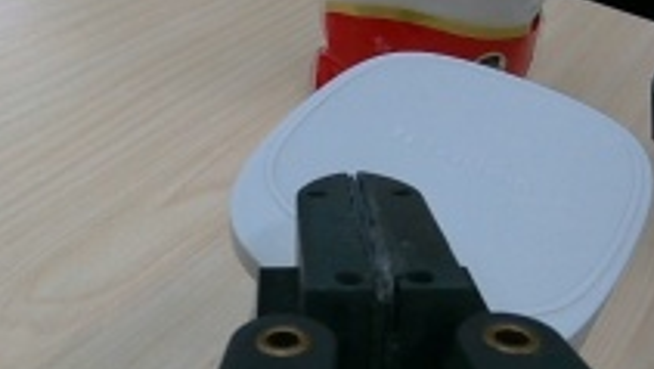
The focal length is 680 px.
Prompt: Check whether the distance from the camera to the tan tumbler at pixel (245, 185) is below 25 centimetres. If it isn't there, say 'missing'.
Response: missing

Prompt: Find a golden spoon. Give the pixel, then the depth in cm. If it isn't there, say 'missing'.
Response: missing

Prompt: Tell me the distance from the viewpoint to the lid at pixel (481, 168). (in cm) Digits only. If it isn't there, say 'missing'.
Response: 13.6

